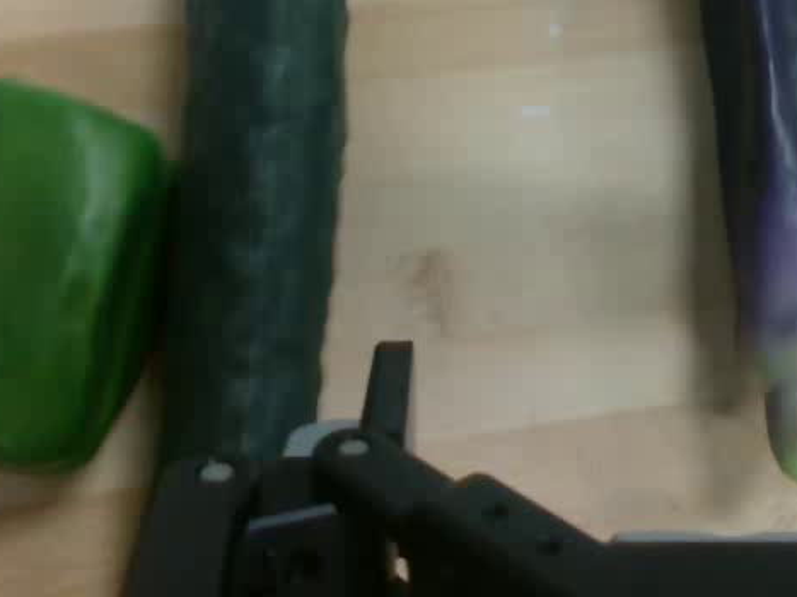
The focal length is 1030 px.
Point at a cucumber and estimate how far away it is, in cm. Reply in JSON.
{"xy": [263, 121], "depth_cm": 22.4}
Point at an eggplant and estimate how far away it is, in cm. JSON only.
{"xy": [792, 121], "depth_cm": 24.8}
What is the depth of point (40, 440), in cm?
20.1
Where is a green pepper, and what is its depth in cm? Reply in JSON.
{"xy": [23, 275], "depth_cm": 20.1}
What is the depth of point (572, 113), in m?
0.28
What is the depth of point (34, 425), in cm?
20.0
